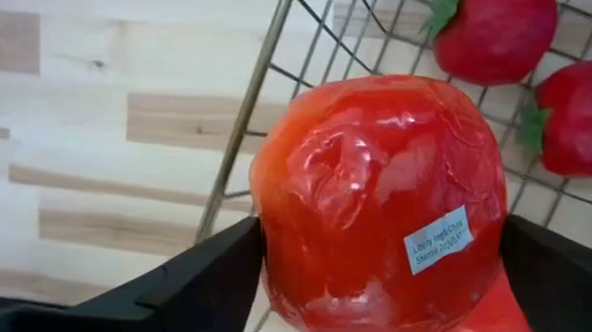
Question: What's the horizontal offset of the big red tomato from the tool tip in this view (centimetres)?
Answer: left by 0.3 centimetres

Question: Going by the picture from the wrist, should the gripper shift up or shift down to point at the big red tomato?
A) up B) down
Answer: A

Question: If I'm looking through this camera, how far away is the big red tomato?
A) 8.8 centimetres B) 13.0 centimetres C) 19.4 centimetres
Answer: A

